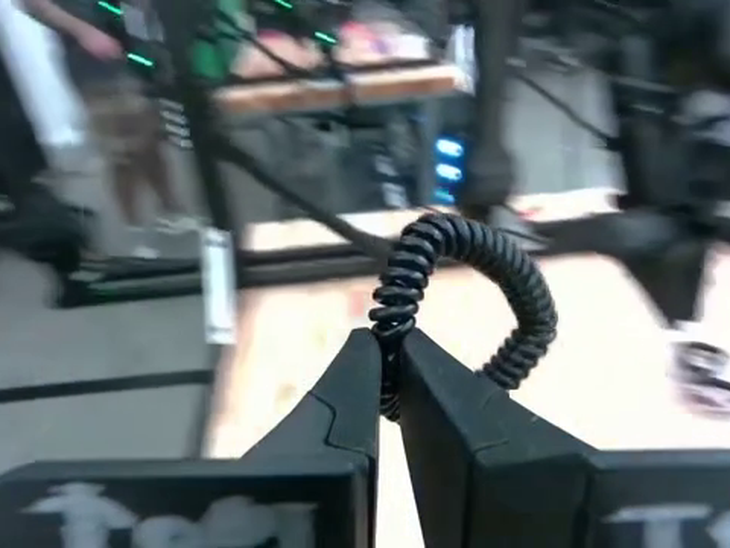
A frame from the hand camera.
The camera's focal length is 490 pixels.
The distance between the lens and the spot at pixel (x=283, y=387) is 573 mm.
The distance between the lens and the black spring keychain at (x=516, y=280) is 120 mm.
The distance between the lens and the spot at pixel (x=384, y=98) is 1617 mm.
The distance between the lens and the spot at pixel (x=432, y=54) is 1705 mm.
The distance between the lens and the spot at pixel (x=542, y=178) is 2827 mm.
